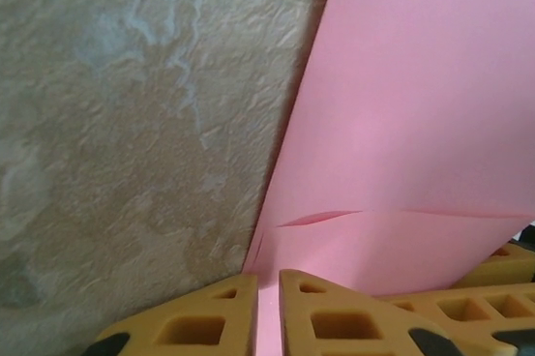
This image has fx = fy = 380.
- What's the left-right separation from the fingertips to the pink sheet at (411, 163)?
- 4.6 centimeters to the right.
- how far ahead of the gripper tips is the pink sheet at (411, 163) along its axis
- 3.6 centimeters.
